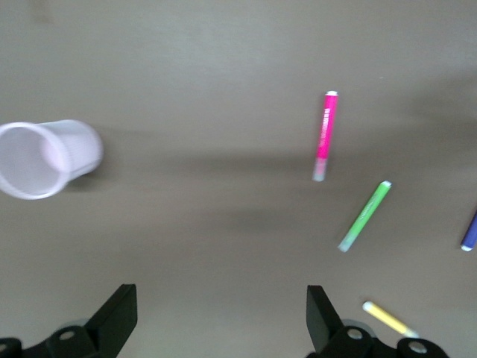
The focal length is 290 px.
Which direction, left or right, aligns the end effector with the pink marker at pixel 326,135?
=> right
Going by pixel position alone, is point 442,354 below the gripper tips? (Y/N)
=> Y
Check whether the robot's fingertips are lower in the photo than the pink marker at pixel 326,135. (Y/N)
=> Y
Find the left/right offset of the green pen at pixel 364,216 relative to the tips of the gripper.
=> right: 20.5 cm
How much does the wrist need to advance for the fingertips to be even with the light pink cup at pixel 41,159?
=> approx. 24.9 cm
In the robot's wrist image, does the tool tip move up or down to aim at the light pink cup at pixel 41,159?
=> up
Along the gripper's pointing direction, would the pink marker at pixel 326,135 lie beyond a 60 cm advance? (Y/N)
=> N
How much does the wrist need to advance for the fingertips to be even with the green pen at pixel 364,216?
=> approx. 28.9 cm
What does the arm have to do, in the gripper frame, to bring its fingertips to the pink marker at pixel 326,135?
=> right: 13.5 cm, then up: 10.8 cm, then forward: 26.7 cm
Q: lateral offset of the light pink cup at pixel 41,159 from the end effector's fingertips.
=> left: 27.3 cm
